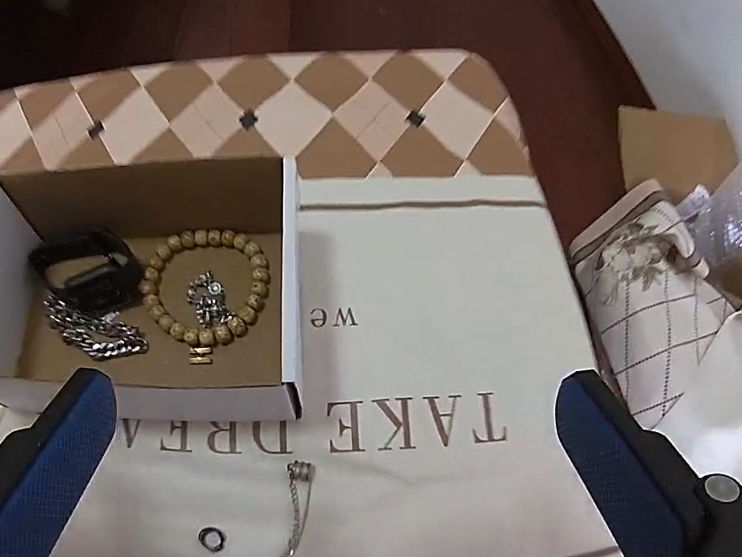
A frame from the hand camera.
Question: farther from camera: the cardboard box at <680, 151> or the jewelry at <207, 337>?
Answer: The cardboard box.

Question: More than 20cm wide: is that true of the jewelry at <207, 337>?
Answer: Nope.

